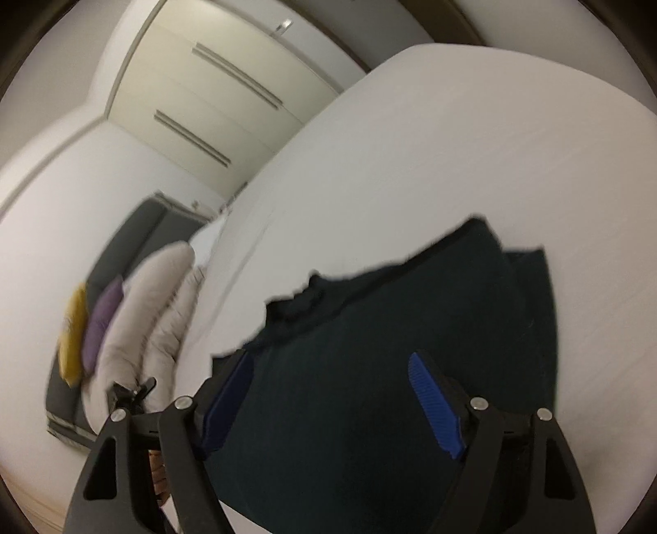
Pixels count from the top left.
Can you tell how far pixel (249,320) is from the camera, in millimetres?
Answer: Roughly 418 mm.
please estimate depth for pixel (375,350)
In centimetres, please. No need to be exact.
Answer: 18 cm from the camera.
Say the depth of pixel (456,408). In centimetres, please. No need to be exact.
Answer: Its depth is about 7 cm.
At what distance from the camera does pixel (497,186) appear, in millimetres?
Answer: About 170 mm from the camera.
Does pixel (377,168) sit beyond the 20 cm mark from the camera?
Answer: yes
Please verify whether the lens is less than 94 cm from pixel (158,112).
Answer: no
